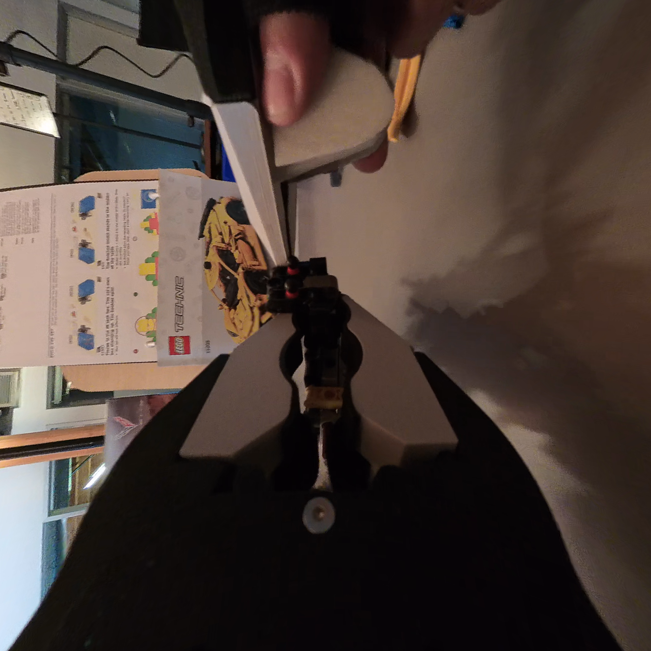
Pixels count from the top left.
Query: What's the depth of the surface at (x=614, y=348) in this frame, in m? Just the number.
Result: 0.091
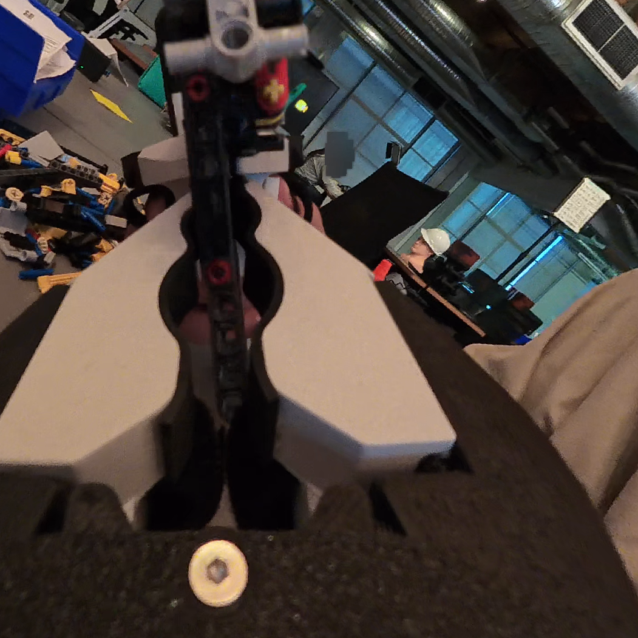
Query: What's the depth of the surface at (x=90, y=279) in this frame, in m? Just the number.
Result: 0.088
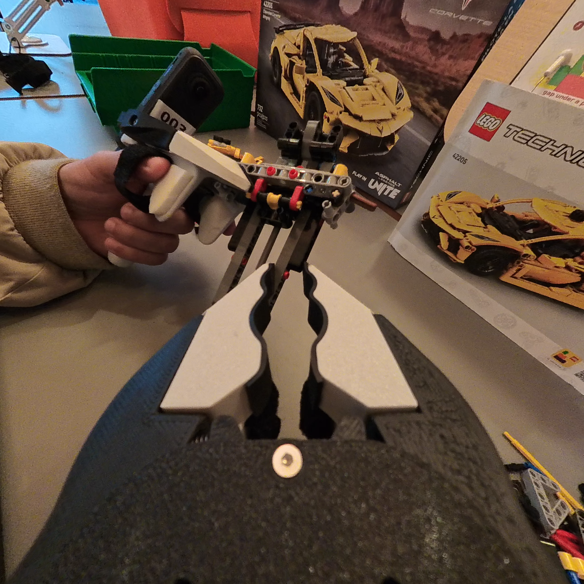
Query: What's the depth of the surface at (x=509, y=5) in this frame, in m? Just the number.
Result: 0.247
